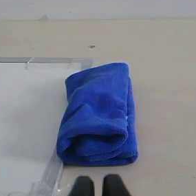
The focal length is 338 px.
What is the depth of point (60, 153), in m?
0.356
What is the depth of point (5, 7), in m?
0.680
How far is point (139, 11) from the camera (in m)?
0.650
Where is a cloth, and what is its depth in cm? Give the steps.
Location: (98, 115)
Opposite edges: (63, 114), (135, 114)
Size in pixels = 135 - 63 = 72 px
Physical size: about 8.5 cm
Depth = focal length * physical size / size in pixels = 338 * 8.5 / 72 = 39.9 cm
